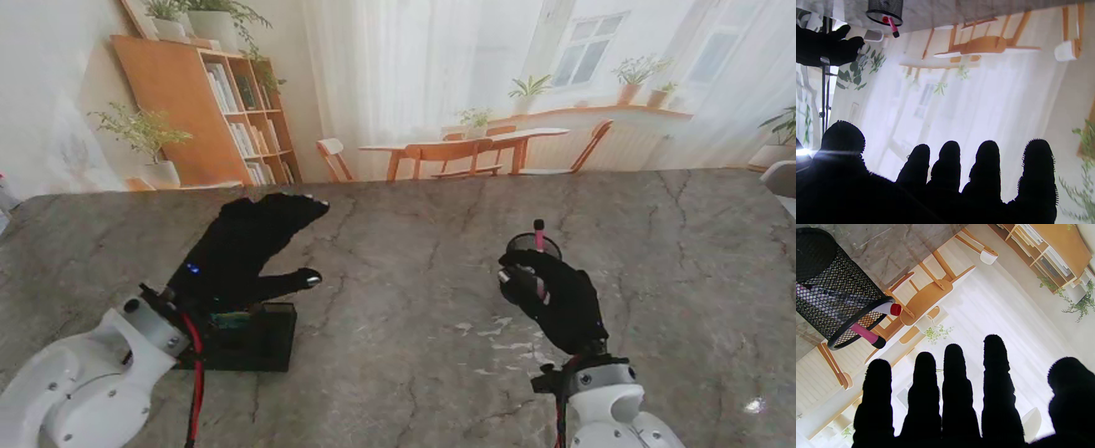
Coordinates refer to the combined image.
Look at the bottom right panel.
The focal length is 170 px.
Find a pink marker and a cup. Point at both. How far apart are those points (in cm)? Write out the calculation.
Pink marker: pixel (862, 332), depth ≈ 22.1 cm
Cup: pixel (827, 286), depth ≈ 18.0 cm
Gap in the image plane ≈ 5.0 cm
Depth gap = 22.1 − 18.0 = 4.1 cm
Total distance = √(gap in the image plane² + depth gap²) = √(5.0² + 4.1²) = 6.5 cm
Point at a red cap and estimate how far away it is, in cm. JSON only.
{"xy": [896, 310], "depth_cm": 19.0}
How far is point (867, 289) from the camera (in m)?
0.187
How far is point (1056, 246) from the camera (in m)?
0.548
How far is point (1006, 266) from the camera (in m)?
0.517
